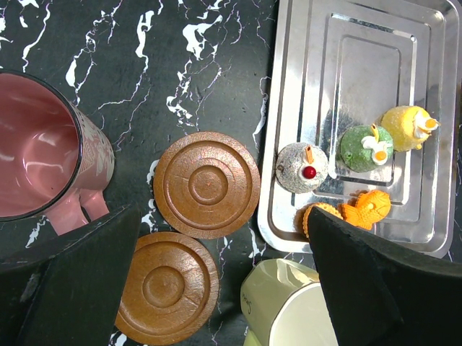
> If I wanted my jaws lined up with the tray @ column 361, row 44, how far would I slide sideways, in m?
Maybe 0.167 meters to the right.
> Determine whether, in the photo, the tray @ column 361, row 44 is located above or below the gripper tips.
In the photo, the tray @ column 361, row 44 is above the gripper tips.
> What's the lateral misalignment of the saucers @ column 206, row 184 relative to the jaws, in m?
Roughly 0.018 meters to the left for the saucers @ column 206, row 184.
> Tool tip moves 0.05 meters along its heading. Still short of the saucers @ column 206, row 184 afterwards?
yep
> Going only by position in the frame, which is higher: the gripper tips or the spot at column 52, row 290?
In the frame, the gripper tips appear higher than the spot at column 52, row 290.
